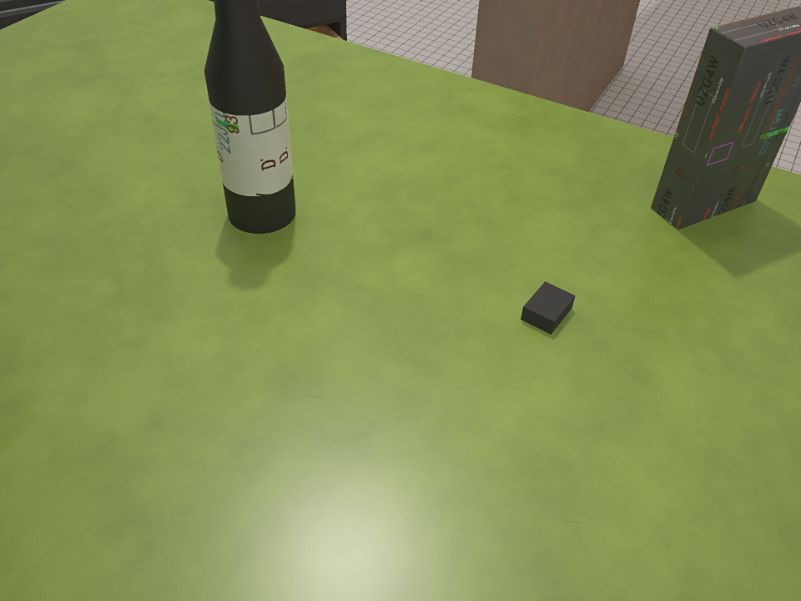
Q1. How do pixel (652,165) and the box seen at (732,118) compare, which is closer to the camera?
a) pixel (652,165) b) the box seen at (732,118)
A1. b

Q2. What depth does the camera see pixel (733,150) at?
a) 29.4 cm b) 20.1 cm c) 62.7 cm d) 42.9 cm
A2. c

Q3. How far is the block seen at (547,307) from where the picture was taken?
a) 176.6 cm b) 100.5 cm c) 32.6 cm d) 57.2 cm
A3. d

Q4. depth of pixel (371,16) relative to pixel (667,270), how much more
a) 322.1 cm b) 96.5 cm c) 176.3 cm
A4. c

